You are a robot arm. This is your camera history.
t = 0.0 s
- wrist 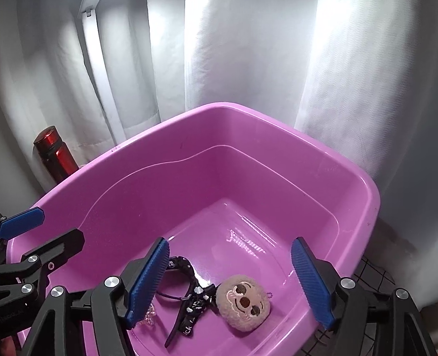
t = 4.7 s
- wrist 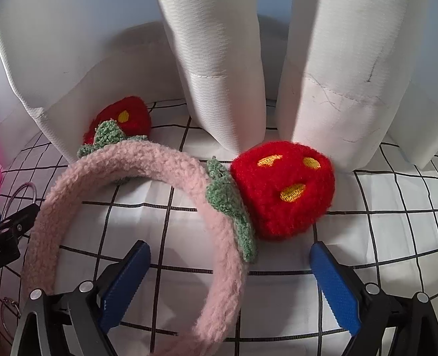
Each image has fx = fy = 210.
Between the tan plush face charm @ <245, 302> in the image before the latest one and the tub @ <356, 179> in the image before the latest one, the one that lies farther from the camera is the tan plush face charm.
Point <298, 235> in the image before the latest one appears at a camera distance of 274 mm.
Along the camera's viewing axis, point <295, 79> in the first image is 258 mm out.
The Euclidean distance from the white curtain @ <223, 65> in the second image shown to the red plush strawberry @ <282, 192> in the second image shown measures 72 mm.
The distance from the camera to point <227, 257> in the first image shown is 308 mm.
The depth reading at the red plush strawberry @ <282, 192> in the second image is 97 mm.
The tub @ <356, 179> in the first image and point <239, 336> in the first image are 247 mm apart.
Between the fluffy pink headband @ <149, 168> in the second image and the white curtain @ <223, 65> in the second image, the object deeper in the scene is the fluffy pink headband.
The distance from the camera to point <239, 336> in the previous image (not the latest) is 219 mm.
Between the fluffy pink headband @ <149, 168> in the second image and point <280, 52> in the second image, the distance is 147 mm.
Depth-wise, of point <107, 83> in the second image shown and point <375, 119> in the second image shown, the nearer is point <375, 119> in the second image shown.
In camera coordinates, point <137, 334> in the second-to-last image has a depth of 219 mm.
